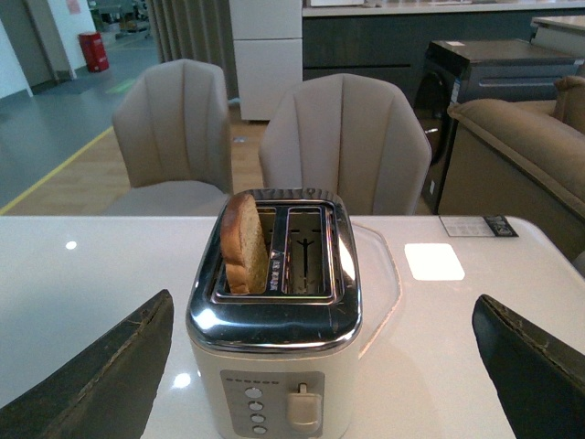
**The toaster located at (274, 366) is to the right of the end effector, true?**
no

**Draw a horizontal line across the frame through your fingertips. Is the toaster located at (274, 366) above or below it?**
below

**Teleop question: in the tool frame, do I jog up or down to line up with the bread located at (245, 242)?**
down

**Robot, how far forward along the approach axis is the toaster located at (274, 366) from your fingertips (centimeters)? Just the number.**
10.8

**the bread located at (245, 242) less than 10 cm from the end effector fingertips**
no

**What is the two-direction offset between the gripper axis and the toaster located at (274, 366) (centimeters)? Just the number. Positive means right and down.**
(-2.2, 16.1)

